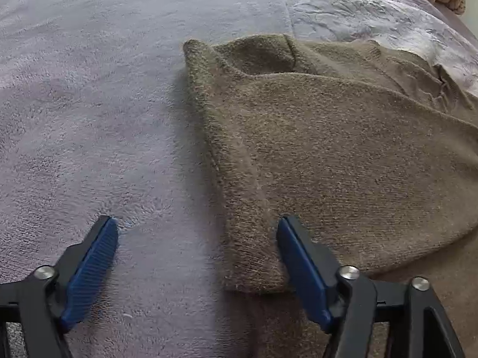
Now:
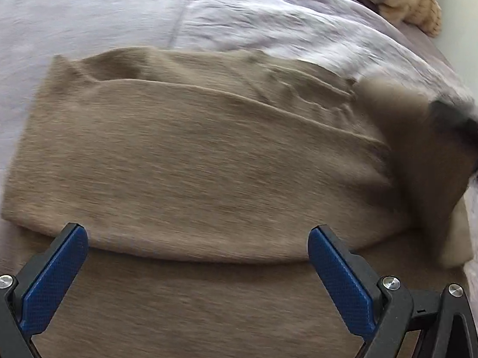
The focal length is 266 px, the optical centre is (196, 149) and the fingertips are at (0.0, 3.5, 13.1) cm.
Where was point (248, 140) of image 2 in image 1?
[413, 135]
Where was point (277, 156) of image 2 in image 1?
[429, 148]
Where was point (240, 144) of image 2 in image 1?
[410, 140]
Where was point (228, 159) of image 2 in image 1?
[408, 156]
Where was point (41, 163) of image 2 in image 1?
[271, 182]
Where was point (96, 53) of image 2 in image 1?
[225, 40]
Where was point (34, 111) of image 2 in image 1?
[214, 118]
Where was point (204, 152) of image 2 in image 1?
[393, 152]
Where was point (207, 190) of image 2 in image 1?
[405, 189]
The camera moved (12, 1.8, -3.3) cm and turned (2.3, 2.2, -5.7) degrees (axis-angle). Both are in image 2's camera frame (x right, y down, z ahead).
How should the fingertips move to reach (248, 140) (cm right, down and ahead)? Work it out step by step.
Same point in image 1: (413, 135)
Lens distortion: too large to triangulate
Depth ≈ 19.3 cm
Right of the camera = (x − centre x) × depth / focal length = (248 − 196) × 19.3 / 266 = 3.8 cm
Down from the camera = (y − centre y) × depth / focal length = (140 − 149) × 19.3 / 266 = -0.7 cm
Offset = (right, down, depth) − fingertips = (3.8, -0.7, 19.3) − (0.0, 3.5, 13.1) = (3.8, -4.2, 6.2) cm
Is that point where the fingertips would close? no
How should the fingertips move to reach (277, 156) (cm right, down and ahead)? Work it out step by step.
Same point in image 1: (429, 148)
Lens distortion: too large to triangulate
Depth ≈ 19.2 cm
Right of the camera ≈ 6.0 cm
Down from the camera ≈ 0.6 cm
Offset = (right, down, depth) − fingertips = (6.0, 0.6, 19.2) − (0.0, 3.5, 13.1) = (6.0, -2.9, 6.1) cm
Is that point where the fingertips would close? no
